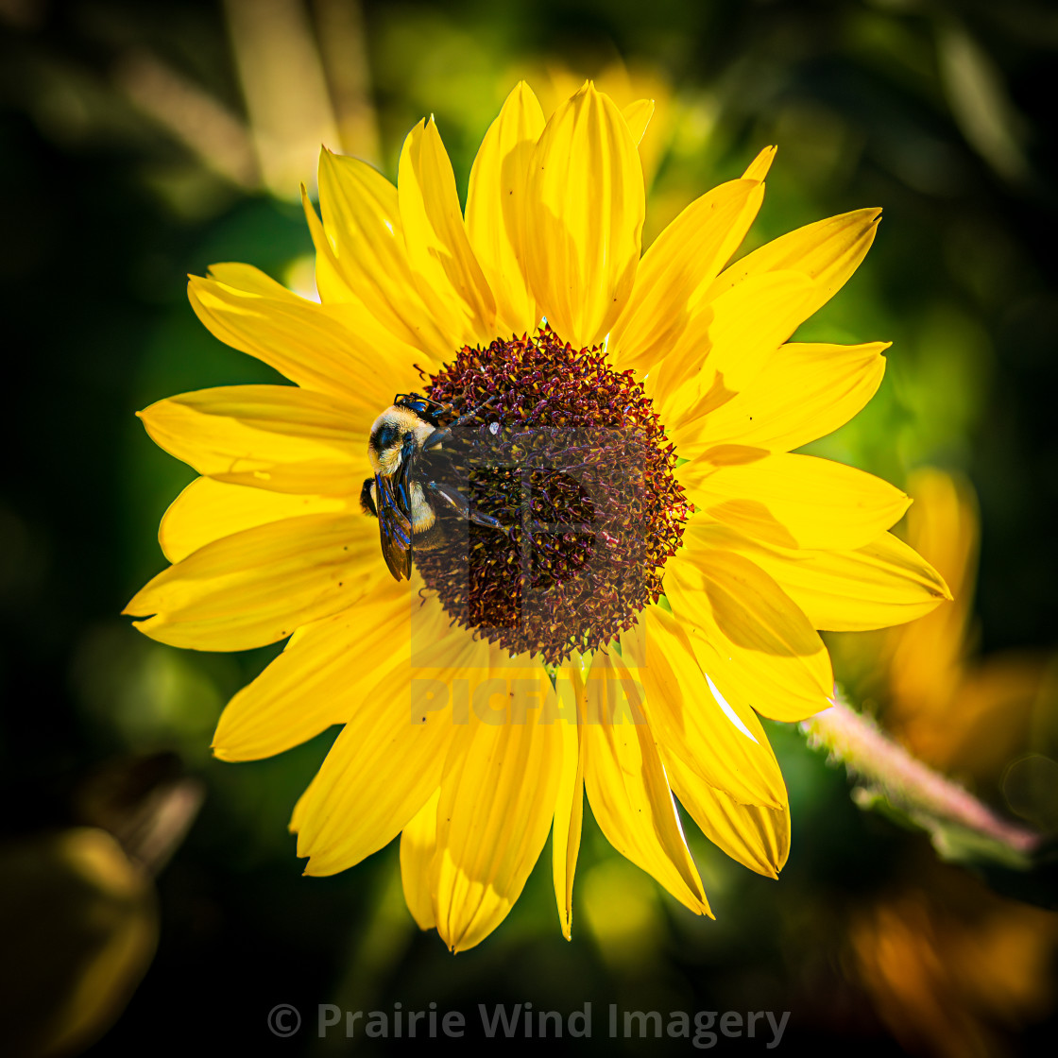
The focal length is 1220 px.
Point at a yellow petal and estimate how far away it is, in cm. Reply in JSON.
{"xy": [494, 818], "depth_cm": 12.0}
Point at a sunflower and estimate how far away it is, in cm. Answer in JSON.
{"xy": [571, 495], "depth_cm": 12.2}
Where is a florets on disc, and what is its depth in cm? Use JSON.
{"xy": [555, 496], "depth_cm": 12.2}
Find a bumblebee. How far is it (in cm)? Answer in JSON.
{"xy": [413, 478], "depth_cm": 11.6}
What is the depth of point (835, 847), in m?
0.15
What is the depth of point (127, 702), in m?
0.17
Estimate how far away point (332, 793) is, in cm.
11.8
